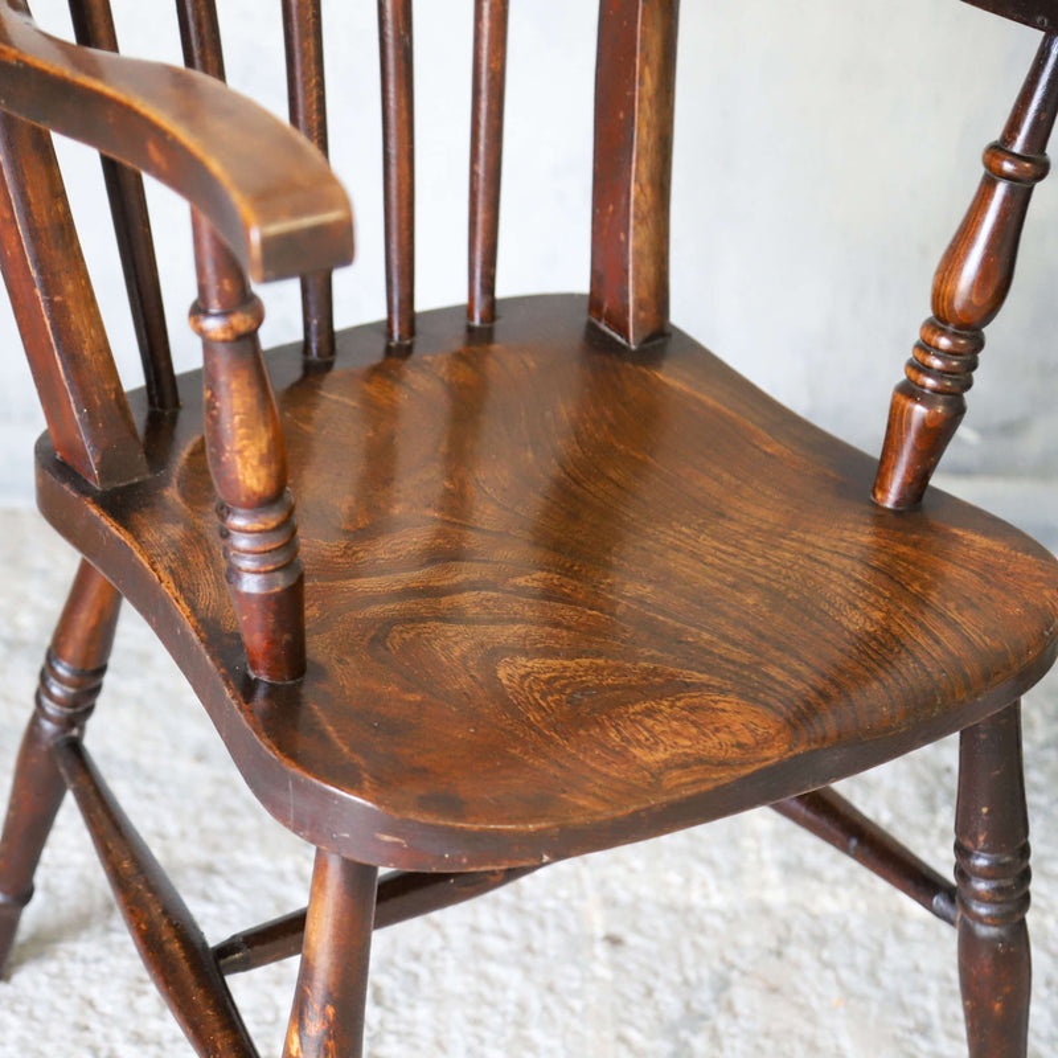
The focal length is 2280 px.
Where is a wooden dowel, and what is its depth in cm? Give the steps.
Position in the image: (388, 913)
Endpoints: (216, 958), (536, 868)
Apparent size = sqrt((536 - 216)^2 + (958 - 868)^2) = 332 px
Physical size ≈ 21.0 cm
Depth = focal length * physical size / apparent size = 2280 * 21.0 / 332 = 144.2 cm
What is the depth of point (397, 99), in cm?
145.7
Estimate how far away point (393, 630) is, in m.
1.273
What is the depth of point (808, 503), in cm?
140.2
